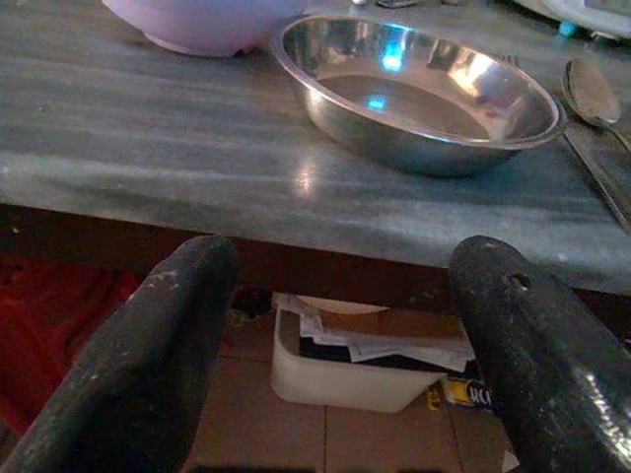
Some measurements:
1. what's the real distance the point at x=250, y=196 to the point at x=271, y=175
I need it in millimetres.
Around 16 millimetres.
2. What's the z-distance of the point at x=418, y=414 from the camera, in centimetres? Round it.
Around 85 centimetres.
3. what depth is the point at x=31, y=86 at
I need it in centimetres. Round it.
Around 17 centimetres.
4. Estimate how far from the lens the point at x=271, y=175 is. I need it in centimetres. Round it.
Around 16 centimetres.
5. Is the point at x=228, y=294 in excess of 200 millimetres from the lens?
No.
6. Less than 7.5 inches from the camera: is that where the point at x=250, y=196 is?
Yes.
